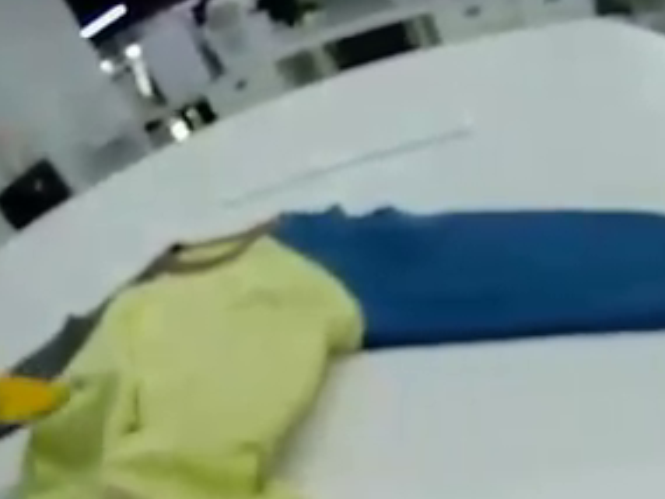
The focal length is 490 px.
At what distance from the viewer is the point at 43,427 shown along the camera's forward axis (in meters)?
0.240

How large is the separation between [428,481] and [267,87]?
2.442 meters

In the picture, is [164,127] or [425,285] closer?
[425,285]

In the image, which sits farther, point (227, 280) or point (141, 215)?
point (141, 215)

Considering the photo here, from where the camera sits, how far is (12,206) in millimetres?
2442

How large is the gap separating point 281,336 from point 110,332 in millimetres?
189

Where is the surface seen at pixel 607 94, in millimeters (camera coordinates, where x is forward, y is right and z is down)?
(489, 316, -200)

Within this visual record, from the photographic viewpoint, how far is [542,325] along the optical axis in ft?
0.770

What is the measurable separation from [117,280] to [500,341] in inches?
17.41

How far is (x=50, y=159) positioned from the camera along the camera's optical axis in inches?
102.82

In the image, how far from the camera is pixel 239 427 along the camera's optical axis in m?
0.214

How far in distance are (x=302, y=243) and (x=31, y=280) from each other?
606 millimetres

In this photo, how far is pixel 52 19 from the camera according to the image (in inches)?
110.19

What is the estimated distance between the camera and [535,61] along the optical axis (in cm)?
68.6

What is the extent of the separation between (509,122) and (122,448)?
1.548 ft

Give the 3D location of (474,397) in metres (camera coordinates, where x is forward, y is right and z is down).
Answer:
(0.214, 0.068, 0.066)

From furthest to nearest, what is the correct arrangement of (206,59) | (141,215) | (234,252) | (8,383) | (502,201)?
(206,59)
(141,215)
(234,252)
(502,201)
(8,383)

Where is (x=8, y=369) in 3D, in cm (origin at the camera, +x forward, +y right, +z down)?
(46.9, -37.8, 12.1)

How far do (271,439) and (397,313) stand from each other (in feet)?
0.356

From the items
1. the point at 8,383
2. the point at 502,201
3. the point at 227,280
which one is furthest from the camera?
the point at 227,280

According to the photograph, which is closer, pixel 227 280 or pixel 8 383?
pixel 8 383

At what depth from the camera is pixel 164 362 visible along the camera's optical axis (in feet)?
1.053

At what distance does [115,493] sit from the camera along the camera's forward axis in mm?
182
